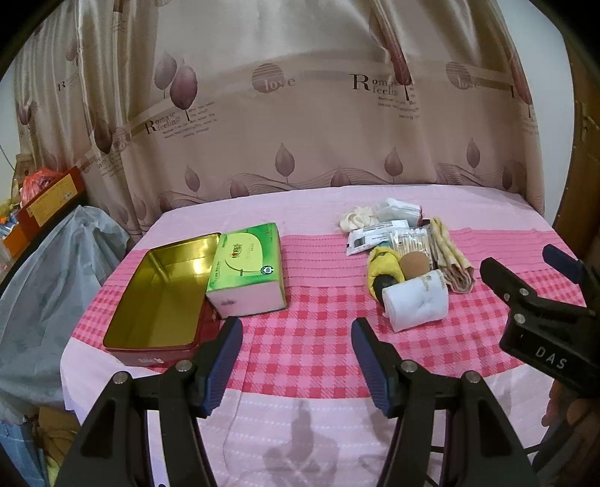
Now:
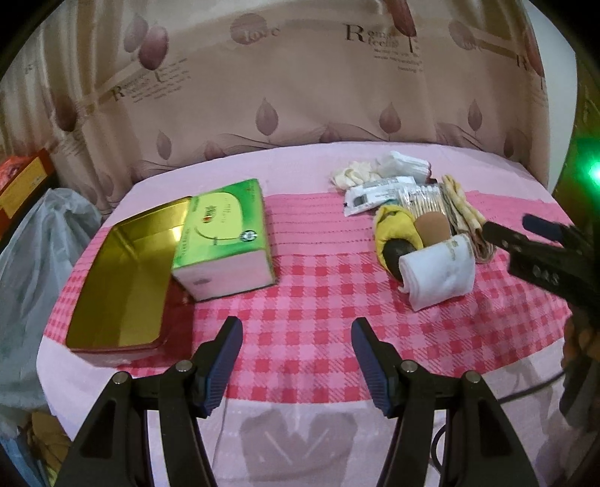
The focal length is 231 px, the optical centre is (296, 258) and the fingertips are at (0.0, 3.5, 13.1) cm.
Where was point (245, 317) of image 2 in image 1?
[261, 332]
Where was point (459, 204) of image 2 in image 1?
[441, 244]
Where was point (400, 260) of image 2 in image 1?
[383, 291]
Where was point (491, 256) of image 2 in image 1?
[471, 287]
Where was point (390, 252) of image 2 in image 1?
[378, 285]
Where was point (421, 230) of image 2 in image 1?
[404, 268]
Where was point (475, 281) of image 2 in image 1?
[450, 309]
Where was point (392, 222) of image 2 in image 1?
[380, 261]
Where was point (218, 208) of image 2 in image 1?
[243, 246]
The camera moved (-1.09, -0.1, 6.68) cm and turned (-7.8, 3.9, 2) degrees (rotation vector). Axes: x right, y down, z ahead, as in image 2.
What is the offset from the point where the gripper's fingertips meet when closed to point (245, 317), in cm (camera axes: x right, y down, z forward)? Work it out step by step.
In image 1: (261, 332)
Lens distortion: too large to triangulate
Depth ≈ 22.0 cm
Right of the camera ≈ -5.0 cm
Down from the camera ≈ 5.9 cm
From the fingertips = (right, down, depth) - fingertips = (-5.0, 5.9, 22.0) - (0.0, 3.5, 13.1) = (-5.0, 2.4, 8.9) cm
If I closed now, would that point be between the fingertips? no
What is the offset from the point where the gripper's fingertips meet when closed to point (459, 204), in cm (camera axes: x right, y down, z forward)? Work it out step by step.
In image 1: (441, 244)
Lens distortion: too large to triangulate
Depth ≈ 21.8 cm
Right of the camera ≈ 19.3 cm
Down from the camera ≈ -6.4 cm
From the fingertips = (right, down, depth) - fingertips = (19.3, -6.4, 21.8) - (0.0, 3.5, 13.1) = (19.3, -9.9, 8.7) cm
If I closed now, would that point be between the fingertips? no
